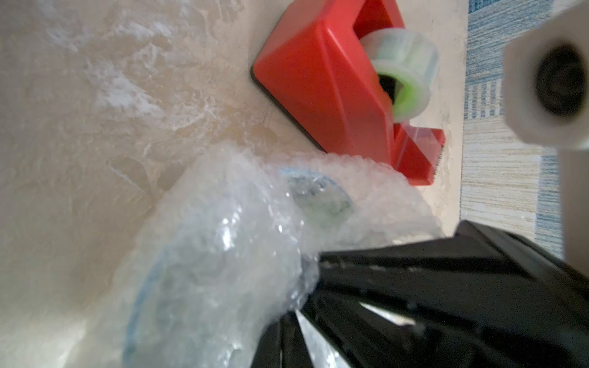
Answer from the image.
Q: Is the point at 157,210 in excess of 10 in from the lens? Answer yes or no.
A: no
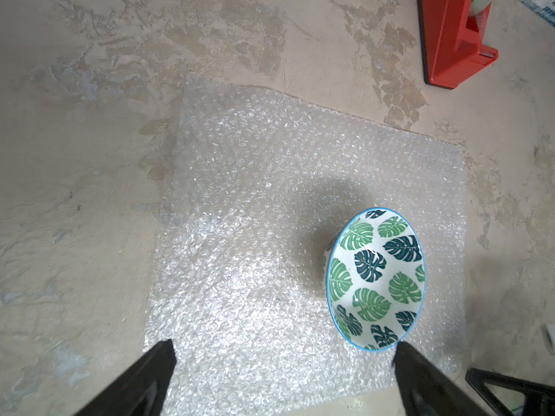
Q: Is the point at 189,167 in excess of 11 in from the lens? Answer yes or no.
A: no
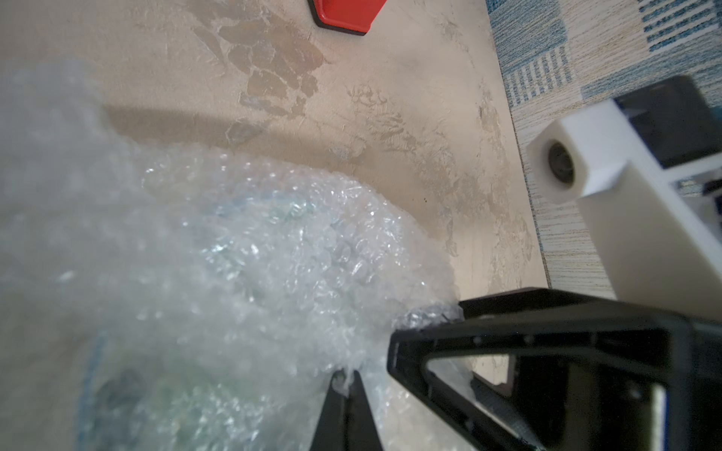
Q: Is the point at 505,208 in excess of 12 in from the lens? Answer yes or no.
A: yes
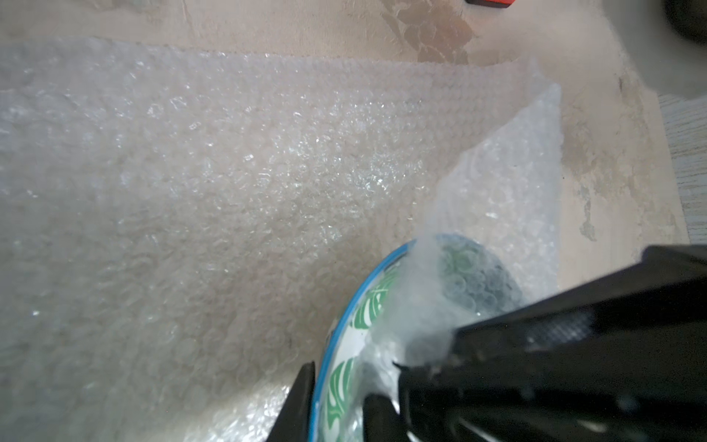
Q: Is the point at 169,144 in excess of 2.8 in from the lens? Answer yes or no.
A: yes
